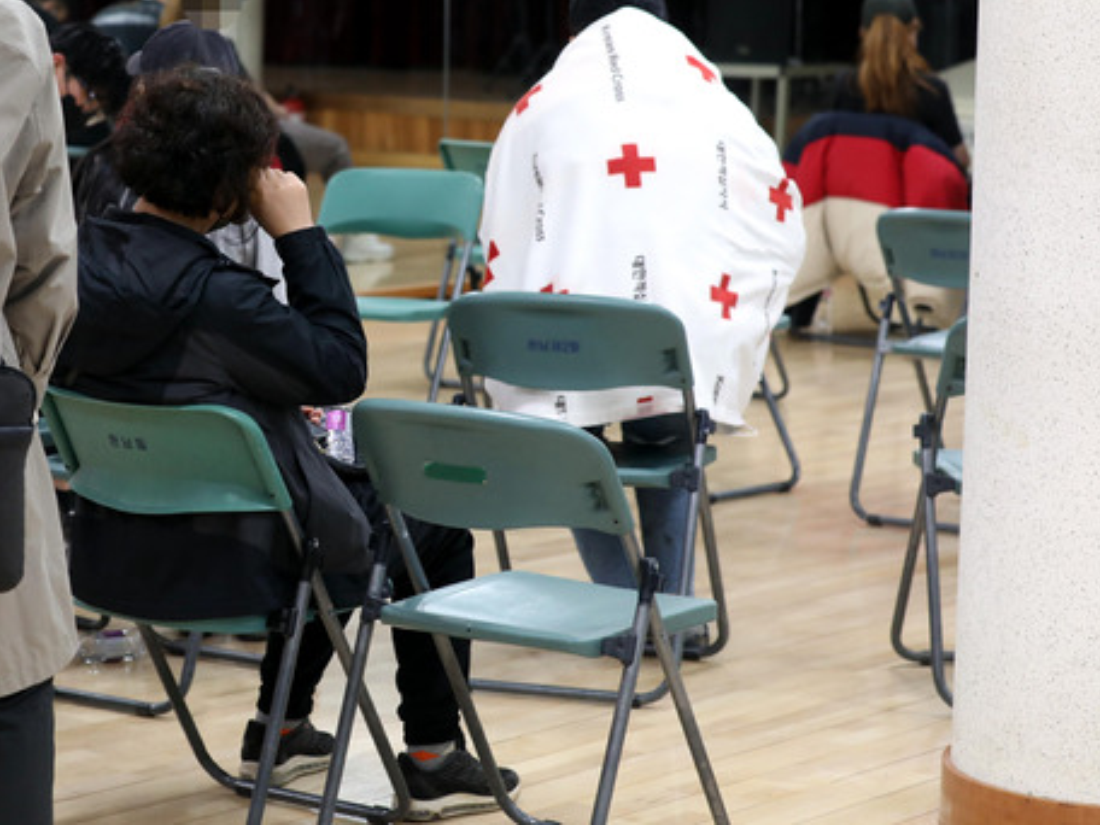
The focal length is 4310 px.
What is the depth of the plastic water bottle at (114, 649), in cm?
890.6
